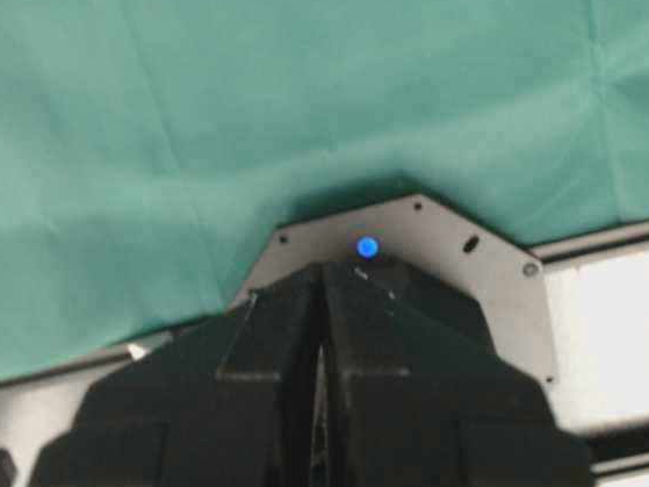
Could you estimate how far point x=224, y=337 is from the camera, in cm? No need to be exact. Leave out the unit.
11
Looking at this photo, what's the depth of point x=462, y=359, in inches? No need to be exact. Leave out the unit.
4
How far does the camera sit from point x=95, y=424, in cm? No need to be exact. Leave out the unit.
8
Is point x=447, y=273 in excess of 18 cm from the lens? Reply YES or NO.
YES.
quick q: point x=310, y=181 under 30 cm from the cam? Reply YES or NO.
NO.
